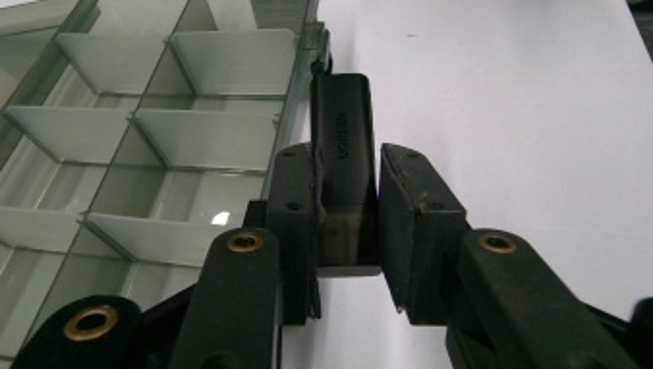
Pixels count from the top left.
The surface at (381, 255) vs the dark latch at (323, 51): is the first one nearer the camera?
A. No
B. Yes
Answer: B
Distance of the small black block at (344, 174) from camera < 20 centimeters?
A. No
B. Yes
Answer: B
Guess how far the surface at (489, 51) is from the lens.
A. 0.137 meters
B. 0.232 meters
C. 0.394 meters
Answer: B
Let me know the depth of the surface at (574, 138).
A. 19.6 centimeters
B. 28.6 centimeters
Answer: A
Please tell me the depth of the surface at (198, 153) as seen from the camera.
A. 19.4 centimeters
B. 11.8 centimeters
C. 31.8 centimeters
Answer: A
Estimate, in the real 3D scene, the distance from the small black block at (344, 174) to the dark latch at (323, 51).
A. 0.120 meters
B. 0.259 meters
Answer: A
